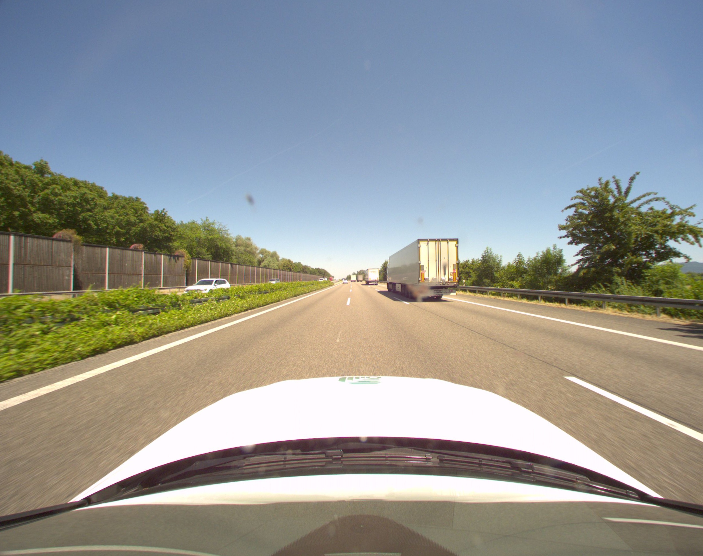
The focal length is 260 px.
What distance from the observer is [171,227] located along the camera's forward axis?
37.7 meters

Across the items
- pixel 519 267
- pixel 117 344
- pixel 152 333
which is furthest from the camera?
pixel 519 267

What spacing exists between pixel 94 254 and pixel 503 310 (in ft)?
124

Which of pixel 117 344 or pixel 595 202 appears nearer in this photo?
pixel 117 344

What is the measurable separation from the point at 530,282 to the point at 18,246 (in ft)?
133

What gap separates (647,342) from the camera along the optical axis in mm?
5912

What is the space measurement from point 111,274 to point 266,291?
22374 millimetres

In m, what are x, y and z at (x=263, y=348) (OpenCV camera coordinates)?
(-2.08, 1.61, 5.90)

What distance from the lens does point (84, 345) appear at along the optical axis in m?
5.46

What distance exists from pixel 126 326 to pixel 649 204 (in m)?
22.2

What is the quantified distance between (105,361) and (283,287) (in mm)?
19729

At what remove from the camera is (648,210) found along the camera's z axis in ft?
47.4

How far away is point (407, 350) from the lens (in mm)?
5583

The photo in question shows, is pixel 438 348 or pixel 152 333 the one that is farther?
pixel 152 333

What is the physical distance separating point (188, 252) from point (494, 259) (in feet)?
156

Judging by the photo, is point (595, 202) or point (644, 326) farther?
point (595, 202)

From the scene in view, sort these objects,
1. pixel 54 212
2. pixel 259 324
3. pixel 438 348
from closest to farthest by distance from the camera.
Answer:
pixel 438 348
pixel 259 324
pixel 54 212

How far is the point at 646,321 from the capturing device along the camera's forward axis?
8.63 meters

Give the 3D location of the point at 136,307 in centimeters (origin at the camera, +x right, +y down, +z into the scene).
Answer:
(-688, 95, 824)

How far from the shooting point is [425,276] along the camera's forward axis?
15777 millimetres

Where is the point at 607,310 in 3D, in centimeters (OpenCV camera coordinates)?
(1086, 145, 1137)

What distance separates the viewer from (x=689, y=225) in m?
12.4

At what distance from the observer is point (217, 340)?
22.3 feet
